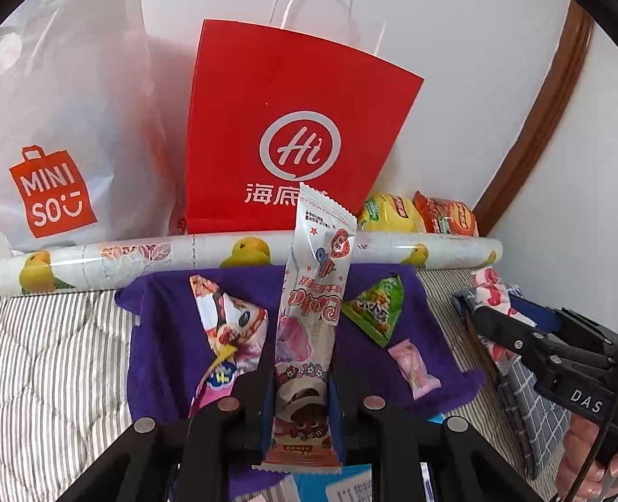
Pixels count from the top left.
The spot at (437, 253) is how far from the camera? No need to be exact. Depth: 41 cm.
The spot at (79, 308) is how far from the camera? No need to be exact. Depth: 22 cm.
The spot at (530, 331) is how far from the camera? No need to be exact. Depth: 11 cm.
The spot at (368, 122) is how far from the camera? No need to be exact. Depth: 27 cm.
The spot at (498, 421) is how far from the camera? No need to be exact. Depth: 27 cm.
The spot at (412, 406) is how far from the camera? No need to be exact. Depth: 24 cm.
